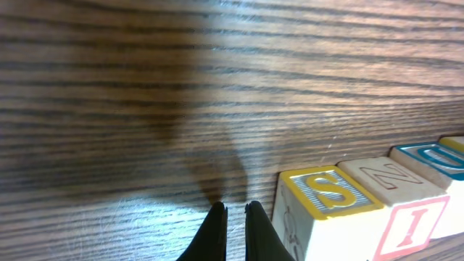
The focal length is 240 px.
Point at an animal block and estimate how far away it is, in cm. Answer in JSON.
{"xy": [329, 213], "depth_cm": 7.9}
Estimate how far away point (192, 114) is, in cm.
8.1
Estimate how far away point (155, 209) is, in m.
0.09
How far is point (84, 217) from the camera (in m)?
0.09
